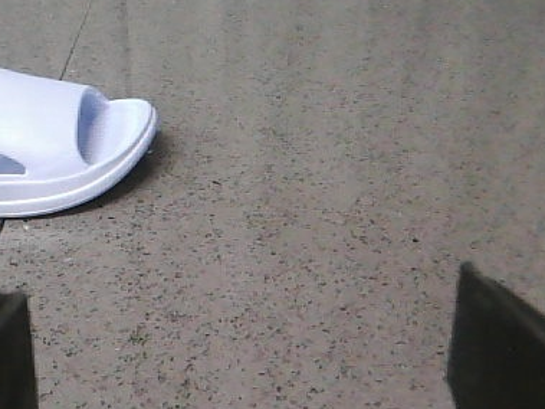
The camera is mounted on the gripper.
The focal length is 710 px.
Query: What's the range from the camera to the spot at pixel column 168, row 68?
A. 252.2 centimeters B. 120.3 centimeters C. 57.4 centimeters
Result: C.
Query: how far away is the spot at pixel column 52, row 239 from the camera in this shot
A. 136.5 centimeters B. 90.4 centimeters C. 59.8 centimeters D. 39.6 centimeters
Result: D.
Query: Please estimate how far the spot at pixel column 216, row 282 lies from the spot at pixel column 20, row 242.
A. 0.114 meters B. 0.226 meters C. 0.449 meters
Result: A.
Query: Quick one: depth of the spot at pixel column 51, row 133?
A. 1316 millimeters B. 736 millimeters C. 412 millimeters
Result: C.
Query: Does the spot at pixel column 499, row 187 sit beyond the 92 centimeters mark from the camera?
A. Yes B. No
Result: B.
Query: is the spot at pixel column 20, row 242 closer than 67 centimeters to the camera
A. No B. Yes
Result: B.
